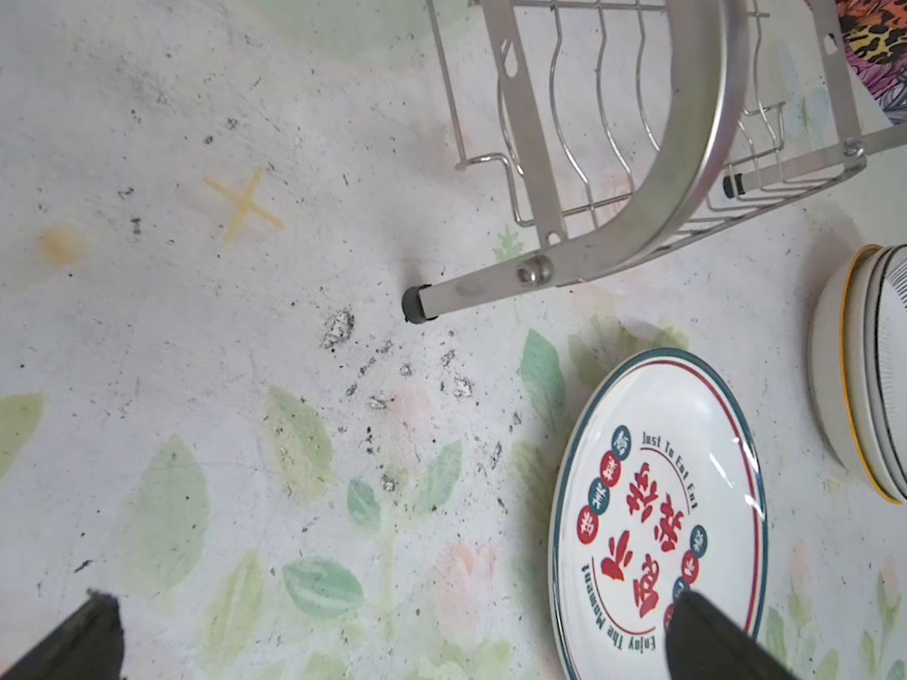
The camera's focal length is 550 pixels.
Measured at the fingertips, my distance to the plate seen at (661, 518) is 27.6 centimetres.
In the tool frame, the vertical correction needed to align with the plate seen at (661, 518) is 15.2 centimetres down.
